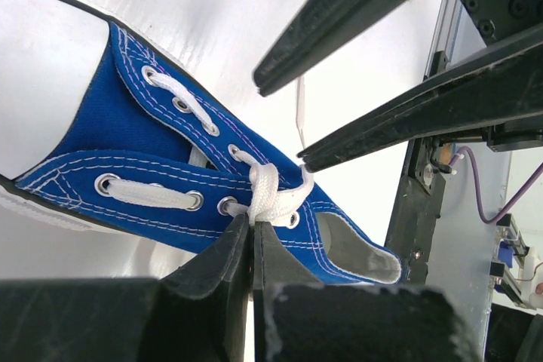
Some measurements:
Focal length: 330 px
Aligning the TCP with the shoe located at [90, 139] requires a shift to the left.
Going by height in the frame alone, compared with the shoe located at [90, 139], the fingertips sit lower.
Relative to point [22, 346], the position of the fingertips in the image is higher.
